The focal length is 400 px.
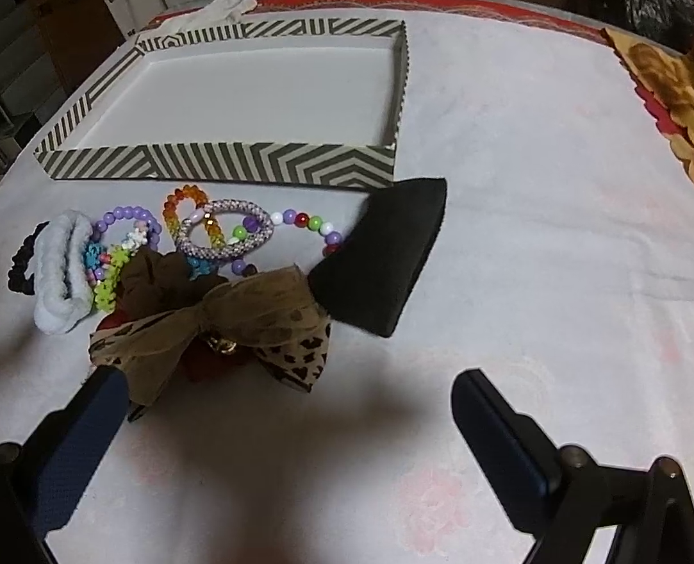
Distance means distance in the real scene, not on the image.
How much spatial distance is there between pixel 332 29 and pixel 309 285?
306 millimetres

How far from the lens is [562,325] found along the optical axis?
8.46 inches

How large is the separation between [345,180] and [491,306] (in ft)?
0.40

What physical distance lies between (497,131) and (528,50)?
0.644ft

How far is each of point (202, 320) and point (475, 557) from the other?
0.606ft

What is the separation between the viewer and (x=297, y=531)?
6.50 inches

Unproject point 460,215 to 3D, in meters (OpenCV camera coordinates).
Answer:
(0.078, -0.044, 0.258)

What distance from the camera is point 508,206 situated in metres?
0.26

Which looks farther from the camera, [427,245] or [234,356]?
[427,245]

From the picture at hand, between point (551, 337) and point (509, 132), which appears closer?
point (551, 337)

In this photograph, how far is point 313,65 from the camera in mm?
360

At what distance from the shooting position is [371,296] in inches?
8.01

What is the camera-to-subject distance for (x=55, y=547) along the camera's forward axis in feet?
0.48

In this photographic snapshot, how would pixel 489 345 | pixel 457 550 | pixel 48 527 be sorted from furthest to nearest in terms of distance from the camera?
pixel 489 345, pixel 457 550, pixel 48 527

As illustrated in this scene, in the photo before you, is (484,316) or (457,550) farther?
(484,316)

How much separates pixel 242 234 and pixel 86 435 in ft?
0.62

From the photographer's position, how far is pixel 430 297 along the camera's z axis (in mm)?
228

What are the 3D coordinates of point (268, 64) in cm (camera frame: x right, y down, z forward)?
(-7.8, -23.2, 36.6)

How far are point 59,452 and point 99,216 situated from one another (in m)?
0.27

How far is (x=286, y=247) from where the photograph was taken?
24.9cm

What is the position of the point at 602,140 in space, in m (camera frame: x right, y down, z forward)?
(0.250, -0.127, 0.299)

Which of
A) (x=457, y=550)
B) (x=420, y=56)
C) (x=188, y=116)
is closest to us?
(x=457, y=550)

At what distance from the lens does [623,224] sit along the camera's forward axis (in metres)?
0.25
